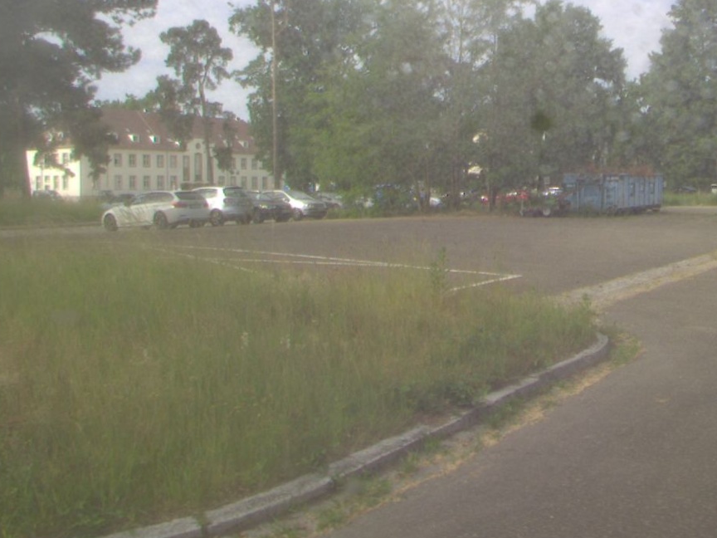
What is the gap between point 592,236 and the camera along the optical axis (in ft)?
70.3

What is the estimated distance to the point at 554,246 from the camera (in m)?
18.2

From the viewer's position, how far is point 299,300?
7314 millimetres

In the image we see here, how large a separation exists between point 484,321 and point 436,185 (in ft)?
97.6

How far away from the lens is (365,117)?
35476 millimetres

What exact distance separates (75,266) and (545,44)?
26.7 metres

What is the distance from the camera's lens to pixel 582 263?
15.1m

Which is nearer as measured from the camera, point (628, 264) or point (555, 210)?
point (628, 264)

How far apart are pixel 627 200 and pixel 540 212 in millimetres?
3985

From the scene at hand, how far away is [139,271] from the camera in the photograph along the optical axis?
757 centimetres

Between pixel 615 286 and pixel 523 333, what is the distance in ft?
19.9

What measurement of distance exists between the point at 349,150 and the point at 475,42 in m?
7.18

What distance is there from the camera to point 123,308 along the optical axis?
19.8 feet

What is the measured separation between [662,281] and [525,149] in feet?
74.5

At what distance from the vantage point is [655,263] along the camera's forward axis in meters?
15.4

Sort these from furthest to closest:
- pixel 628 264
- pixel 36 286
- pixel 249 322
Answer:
pixel 628 264, pixel 36 286, pixel 249 322

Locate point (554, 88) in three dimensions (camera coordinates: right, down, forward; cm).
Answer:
(783, -690, 3134)

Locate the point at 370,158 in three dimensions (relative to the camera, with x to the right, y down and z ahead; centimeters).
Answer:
(54, -443, 3402)

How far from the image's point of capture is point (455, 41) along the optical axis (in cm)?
3136

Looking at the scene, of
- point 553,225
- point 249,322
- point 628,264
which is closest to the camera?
point 249,322

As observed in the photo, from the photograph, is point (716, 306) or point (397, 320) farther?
point (716, 306)

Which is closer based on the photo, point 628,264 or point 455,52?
point 628,264

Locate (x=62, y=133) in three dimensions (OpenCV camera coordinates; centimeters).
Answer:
(-1556, -706, 4580)
